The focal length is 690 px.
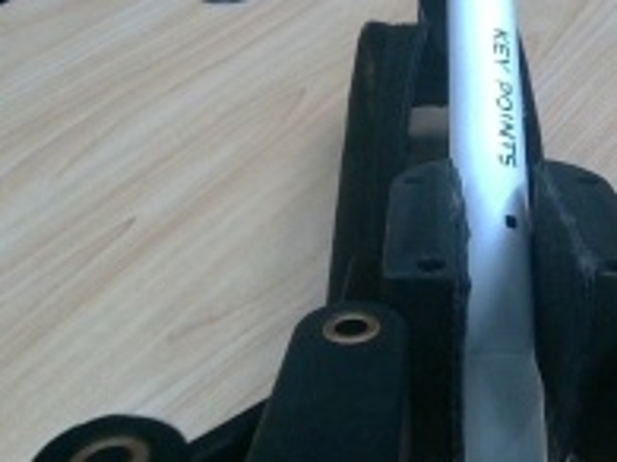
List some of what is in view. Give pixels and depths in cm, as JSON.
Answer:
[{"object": "long black case", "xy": [371, 172], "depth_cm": 20.8}, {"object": "white rod", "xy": [482, 58], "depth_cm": 11.3}]

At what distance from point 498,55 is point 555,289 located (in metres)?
0.048

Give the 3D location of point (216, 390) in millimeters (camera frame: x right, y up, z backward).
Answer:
(-30, -54, -245)

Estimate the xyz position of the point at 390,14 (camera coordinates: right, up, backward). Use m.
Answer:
(0.044, 0.116, -0.361)

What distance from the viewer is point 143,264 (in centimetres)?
28.4

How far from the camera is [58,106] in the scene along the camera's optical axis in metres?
0.352

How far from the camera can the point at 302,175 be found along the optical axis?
30.0cm

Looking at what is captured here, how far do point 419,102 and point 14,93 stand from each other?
0.741 ft

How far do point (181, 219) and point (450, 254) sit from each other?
0.741ft

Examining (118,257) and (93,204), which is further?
(93,204)

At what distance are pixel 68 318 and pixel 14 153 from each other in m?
0.101

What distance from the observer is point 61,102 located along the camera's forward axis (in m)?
0.353

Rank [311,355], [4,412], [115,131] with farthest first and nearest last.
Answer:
1. [115,131]
2. [4,412]
3. [311,355]

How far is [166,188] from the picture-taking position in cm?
30.7

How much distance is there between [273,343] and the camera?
0.252 metres

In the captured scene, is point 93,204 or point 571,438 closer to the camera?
point 571,438

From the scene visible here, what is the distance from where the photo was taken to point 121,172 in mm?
317

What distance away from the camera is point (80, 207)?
1.012 feet
